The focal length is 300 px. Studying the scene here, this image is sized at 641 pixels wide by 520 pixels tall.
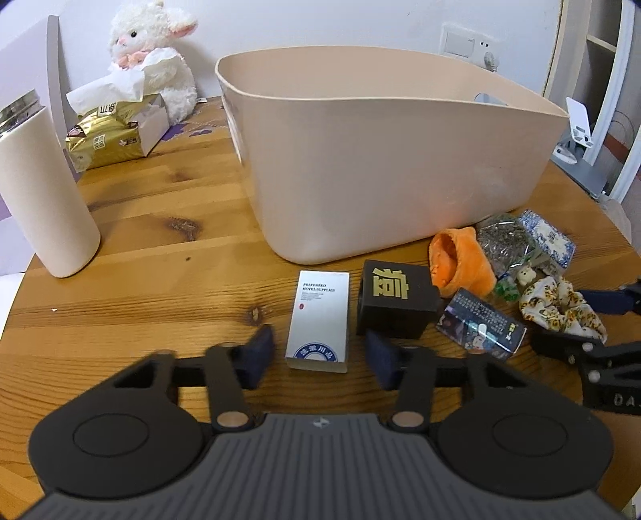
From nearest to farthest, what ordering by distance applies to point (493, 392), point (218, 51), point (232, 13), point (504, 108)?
point (493, 392), point (504, 108), point (232, 13), point (218, 51)

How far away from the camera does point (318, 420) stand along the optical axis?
6.0 centimetres

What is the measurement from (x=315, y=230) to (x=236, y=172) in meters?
0.167

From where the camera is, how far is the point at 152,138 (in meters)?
0.339

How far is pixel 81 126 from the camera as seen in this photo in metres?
0.288

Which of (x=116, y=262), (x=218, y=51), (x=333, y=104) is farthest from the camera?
(x=218, y=51)

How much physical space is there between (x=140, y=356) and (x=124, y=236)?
0.126 meters

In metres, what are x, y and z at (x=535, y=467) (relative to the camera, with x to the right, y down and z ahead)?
(0.041, 0.040, 0.036)

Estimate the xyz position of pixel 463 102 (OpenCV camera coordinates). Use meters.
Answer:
(0.071, -0.080, 0.124)

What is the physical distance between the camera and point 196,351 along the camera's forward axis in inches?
6.33

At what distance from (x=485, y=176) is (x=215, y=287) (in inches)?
7.96

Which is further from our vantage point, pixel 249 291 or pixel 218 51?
pixel 218 51

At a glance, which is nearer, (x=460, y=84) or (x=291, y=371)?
(x=291, y=371)

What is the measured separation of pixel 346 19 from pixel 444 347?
1.891 ft

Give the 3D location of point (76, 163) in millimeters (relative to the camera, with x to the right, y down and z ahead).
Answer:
(-352, -141, 303)

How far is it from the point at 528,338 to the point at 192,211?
290 mm

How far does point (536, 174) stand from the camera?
214 millimetres

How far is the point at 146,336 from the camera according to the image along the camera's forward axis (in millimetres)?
164

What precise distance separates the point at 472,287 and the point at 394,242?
0.063 metres

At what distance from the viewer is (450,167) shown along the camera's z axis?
16.1 cm

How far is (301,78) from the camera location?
10.63 inches

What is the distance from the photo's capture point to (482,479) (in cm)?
3.7

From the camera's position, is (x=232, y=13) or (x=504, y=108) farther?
(x=232, y=13)
